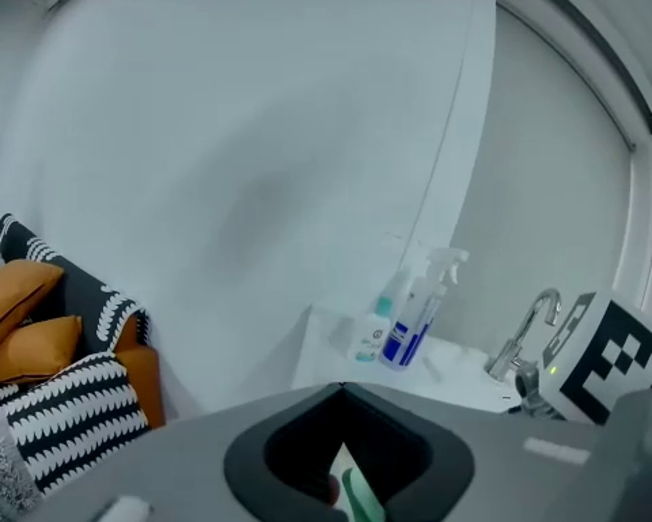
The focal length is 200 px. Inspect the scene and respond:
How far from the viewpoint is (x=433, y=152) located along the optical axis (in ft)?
1.30

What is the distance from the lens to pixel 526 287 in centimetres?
58.1

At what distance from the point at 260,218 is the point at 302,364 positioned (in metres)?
0.30

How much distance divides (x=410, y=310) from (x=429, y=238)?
0.580 feet

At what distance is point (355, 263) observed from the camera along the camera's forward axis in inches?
16.63

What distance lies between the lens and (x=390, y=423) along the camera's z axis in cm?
5.8

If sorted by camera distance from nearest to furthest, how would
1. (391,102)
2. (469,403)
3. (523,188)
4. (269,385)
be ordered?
(469,403), (391,102), (269,385), (523,188)

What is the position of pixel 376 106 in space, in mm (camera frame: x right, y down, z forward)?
(104, -341, 393)

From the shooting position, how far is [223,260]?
1.413 feet

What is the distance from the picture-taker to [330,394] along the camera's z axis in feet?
0.27

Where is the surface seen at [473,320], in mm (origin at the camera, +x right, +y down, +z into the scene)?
(514, 197, 591)

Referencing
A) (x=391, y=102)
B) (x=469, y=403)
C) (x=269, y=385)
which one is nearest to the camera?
(x=469, y=403)

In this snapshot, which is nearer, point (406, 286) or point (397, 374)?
point (397, 374)

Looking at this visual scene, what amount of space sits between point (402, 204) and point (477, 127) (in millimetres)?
296

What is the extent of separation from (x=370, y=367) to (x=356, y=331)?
0.08 metres

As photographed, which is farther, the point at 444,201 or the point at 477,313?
the point at 477,313

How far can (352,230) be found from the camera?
1.366 feet

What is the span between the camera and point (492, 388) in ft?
1.10

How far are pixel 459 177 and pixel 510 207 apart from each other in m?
0.37

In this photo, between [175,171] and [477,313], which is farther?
[477,313]

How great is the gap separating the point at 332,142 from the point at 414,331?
1.330 feet

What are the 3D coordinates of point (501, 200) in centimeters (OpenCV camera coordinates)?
(59.4, -22.6, 55.7)

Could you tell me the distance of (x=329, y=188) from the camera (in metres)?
0.41
